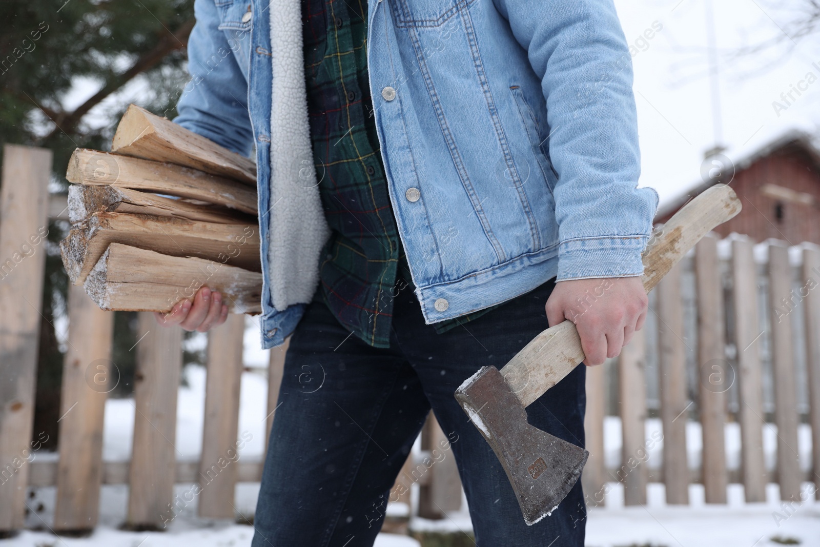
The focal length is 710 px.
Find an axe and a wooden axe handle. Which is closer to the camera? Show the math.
Axe: pixel (553, 362), depth ≈ 72.2 cm
Wooden axe handle: pixel (657, 265), depth ≈ 83.0 cm
Depths: 72.2 < 83.0
Closer to the camera: axe
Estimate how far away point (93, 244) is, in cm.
86.4
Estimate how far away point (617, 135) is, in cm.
73.9
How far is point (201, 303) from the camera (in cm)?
94.2
